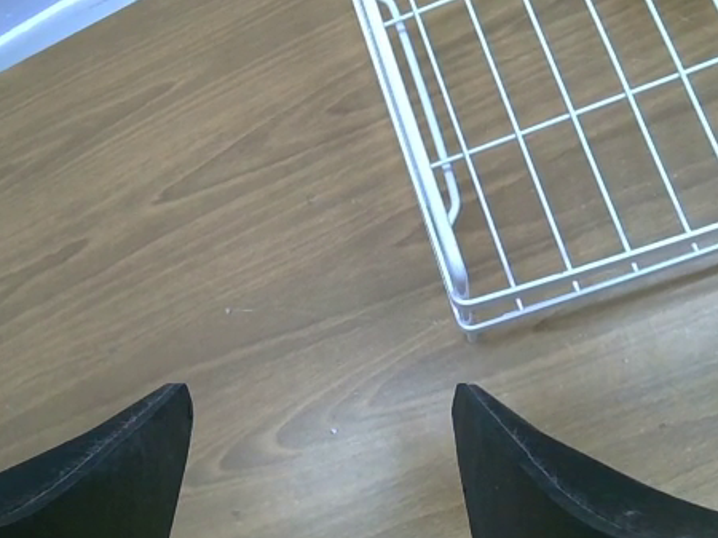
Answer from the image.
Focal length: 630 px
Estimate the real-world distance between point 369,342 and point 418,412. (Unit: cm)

Looks like 4.7 cm.

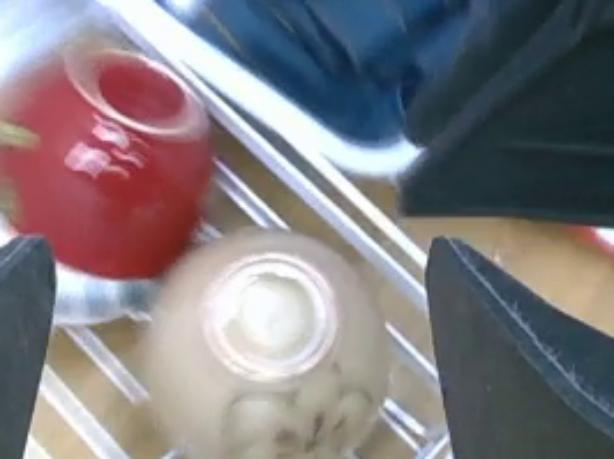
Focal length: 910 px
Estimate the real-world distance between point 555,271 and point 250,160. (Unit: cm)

Looks like 19.3 cm.

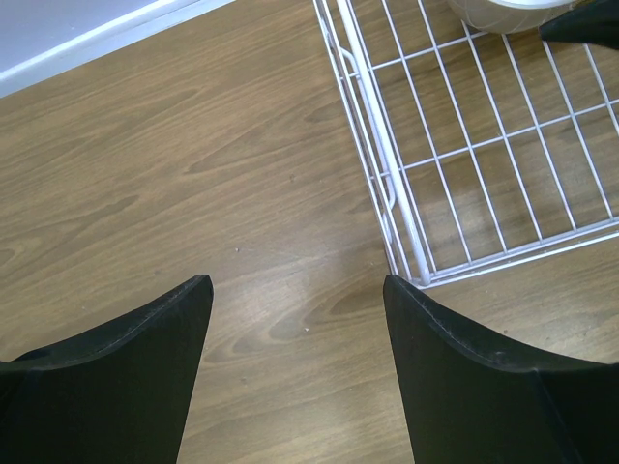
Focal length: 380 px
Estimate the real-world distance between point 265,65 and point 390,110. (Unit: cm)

Looks like 12.6 cm.

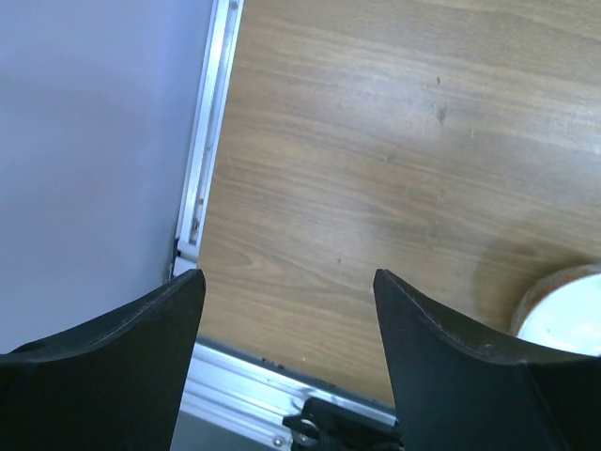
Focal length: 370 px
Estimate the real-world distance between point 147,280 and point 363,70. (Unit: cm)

Looks like 28.3 cm.

